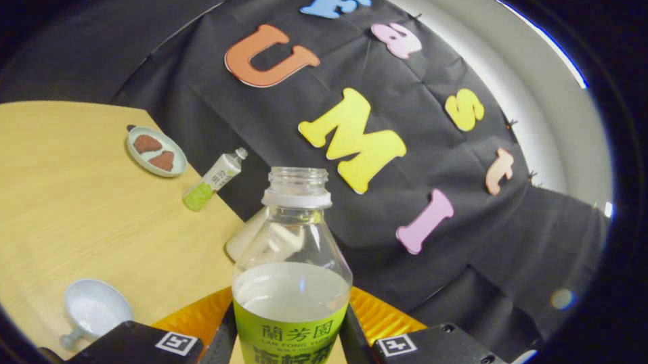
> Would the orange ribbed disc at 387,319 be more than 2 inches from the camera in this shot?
Yes
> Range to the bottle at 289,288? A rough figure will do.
~3 inches
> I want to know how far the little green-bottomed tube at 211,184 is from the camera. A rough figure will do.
~18 inches
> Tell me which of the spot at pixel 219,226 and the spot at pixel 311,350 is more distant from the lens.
The spot at pixel 219,226
